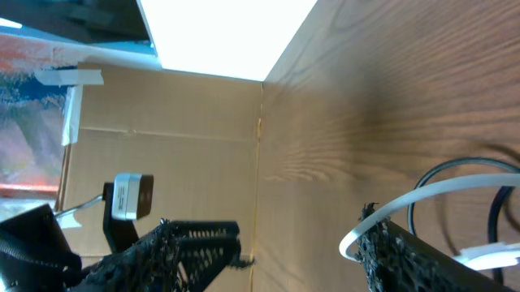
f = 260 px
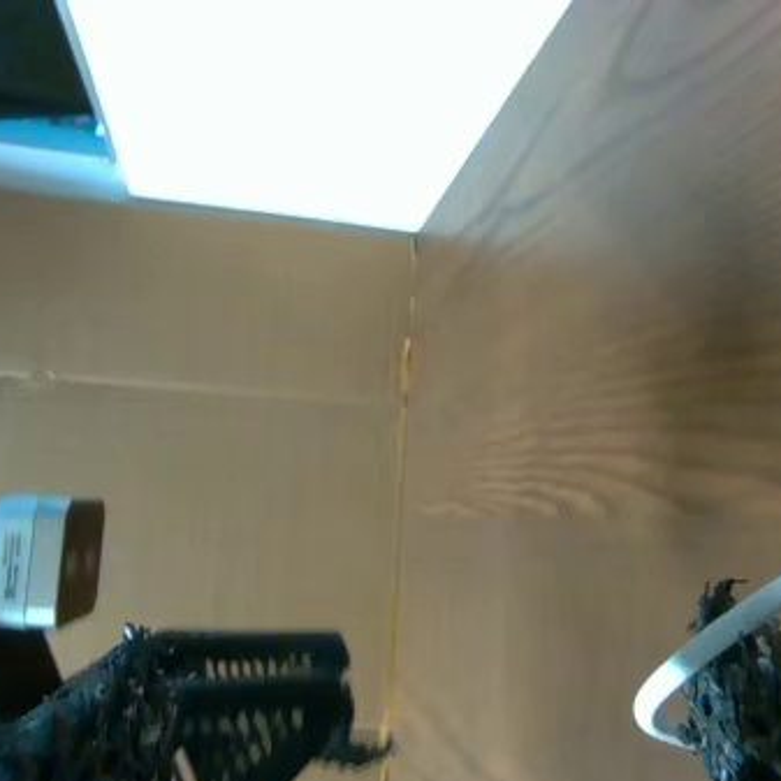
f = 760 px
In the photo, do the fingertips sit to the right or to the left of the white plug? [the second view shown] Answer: right
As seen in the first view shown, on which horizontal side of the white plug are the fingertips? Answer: right
